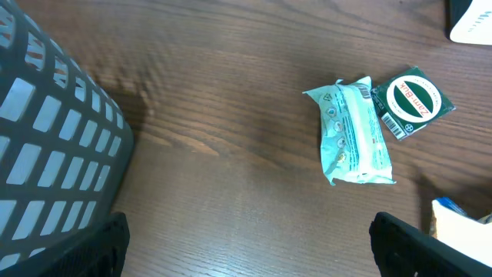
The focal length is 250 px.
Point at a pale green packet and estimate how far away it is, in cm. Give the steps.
Pixel: (356, 162)
Edge pixels: (336, 83), (360, 182)
Apparent span = √((360 − 336)² + (182 − 83)²) = 102 px
Physical span ≈ 10.8 cm
Distance from the camera = focal length × physical span / apparent span = 250 × 10.8 / 102 = 26.5 cm
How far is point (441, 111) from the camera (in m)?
0.263
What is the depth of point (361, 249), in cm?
25.7
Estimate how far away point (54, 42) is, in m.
0.182
